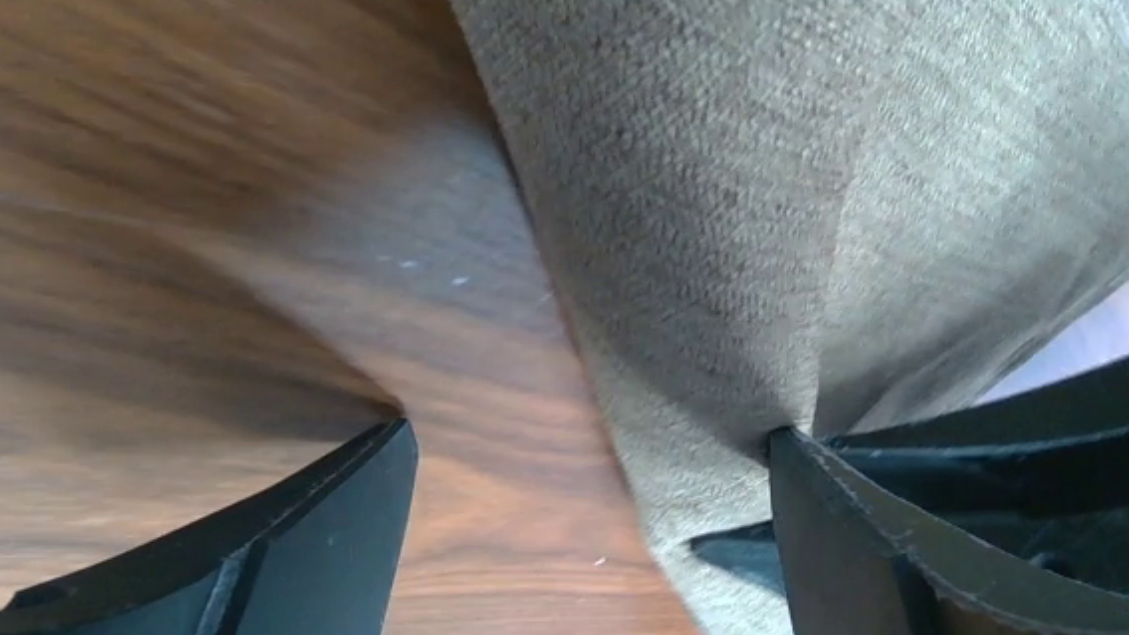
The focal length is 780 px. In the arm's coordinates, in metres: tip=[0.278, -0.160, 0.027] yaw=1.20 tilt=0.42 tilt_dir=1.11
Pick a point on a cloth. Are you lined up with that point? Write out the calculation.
Cloth: at (789, 255)
Spot straight below the gripper: (555, 370)
Gap right in the image ≈ 0.035 m
Gap up in the image ≈ 0.038 m
Image right, in the arm's axes = (cos(yaw), sin(yaw)) = (cos(1.20), sin(1.20)) = (0.362, 0.932)
Image up, in the arm's axes = (-sin(yaw), cos(yaw)) = (-0.932, 0.362)
Move = gap right × image right + gap up × image up = 0.035 × (0.362, 0.932) + 0.038 × (-0.932, 0.362) = (-0.023, 0.046) m
Target = tip + move = (0.278, -0.160) + (-0.023, 0.046) = (0.255, -0.114) m
Length of the move = √((-0.023)² + 0.046²) = 0.051 m
Lined up (within 0.02 m)? 0.051 ≥ 0.02, so no
